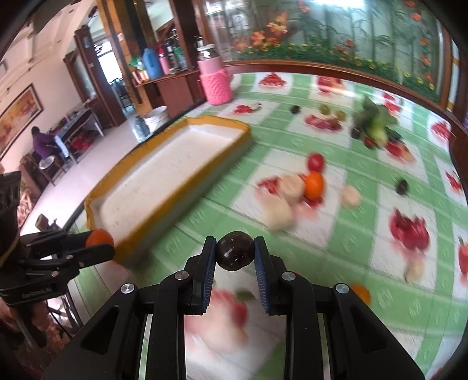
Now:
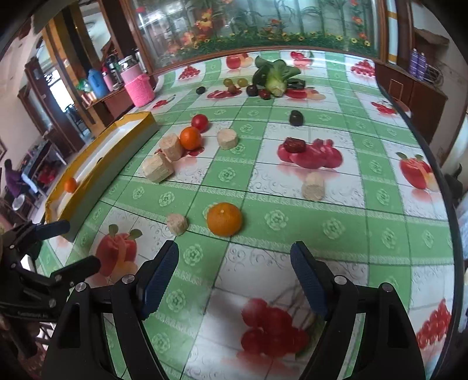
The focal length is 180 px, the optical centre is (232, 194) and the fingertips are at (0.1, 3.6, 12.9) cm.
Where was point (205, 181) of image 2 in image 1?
[331, 246]
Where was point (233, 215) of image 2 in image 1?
[363, 292]
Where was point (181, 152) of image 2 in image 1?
[299, 198]
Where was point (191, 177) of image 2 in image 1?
[314, 237]
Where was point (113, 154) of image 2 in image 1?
[205, 172]
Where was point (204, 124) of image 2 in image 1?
[322, 167]
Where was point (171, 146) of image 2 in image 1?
[296, 192]
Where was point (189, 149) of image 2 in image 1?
[309, 198]
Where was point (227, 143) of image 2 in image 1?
[351, 204]
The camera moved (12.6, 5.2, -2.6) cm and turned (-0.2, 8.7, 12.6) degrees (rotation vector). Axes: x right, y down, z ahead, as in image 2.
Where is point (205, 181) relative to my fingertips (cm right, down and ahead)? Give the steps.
Match in image 1: (331, 246)
Lens distortion: too large to triangulate
Depth by eye: about 21.8 cm
Right of the camera = (x - centre x) * depth / focal length = (205 - 232) * 21.8 / 180 = -3.3 cm
Down from the camera = (y - centre y) * depth / focal length = (181 - 194) * 21.8 / 180 = -1.6 cm
From the fingertips = (right, down, depth) - fingertips = (-3.3, -1.6, 21.8) - (0.1, 3.6, 12.9) = (-3.4, -5.2, 8.9) cm
Between the fingers? no
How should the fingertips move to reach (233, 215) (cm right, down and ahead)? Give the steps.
Match in image 1: (363, 292)
Lens distortion: too large to triangulate
Depth by eye: about 15.5 cm
Right of the camera = (x - centre x) * depth / focal length = (233 - 232) * 15.5 / 180 = 0.1 cm
Down from the camera = (y - centre y) * depth / focal length = (215 - 194) * 15.5 / 180 = 1.8 cm
From the fingertips = (right, down, depth) - fingertips = (0.1, 1.8, 15.5) - (0.1, 3.6, 12.9) = (0.0, -1.8, 2.6) cm
Between the fingers? no
